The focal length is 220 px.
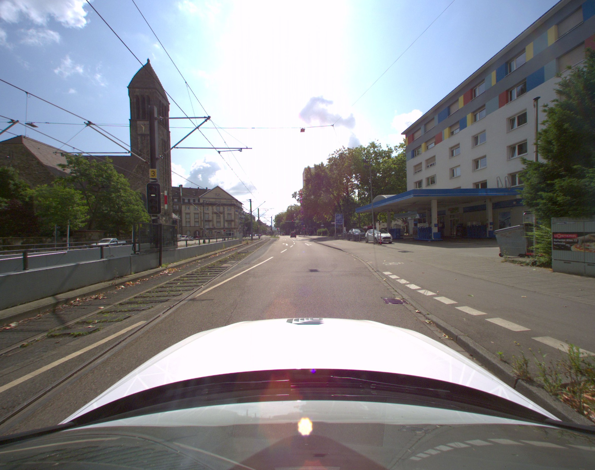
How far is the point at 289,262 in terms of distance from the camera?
11.4 meters

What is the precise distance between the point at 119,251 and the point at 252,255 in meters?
12.0

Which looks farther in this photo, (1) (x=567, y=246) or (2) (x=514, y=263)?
(2) (x=514, y=263)

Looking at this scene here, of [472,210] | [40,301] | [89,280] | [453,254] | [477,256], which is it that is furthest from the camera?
[472,210]

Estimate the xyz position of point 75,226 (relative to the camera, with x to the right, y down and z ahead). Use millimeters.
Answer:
(-25570, -766, 25188)

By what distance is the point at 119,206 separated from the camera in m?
35.5

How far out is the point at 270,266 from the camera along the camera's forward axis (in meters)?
10.2

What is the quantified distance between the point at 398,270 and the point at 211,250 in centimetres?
1332

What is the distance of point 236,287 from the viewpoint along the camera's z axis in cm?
629

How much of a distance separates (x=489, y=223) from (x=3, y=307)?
32.8m

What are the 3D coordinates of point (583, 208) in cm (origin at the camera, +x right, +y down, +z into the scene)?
(728, -63, 575)

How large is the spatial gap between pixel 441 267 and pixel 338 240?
23.3 metres

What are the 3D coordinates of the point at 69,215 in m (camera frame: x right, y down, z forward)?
(-24.63, -1.89, 23.59)

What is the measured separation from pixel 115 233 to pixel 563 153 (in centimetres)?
4885

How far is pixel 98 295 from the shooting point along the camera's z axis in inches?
225

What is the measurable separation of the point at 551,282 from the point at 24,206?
4538 cm

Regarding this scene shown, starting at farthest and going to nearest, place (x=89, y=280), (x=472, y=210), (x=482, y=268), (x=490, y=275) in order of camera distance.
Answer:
(x=472, y=210) → (x=482, y=268) → (x=490, y=275) → (x=89, y=280)

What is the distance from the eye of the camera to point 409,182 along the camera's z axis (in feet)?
132

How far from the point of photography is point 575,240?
6.01 m

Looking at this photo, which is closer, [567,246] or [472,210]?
[567,246]

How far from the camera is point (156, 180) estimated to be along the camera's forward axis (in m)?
9.68

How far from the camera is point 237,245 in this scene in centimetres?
2566

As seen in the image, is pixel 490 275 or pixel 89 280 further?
pixel 490 275
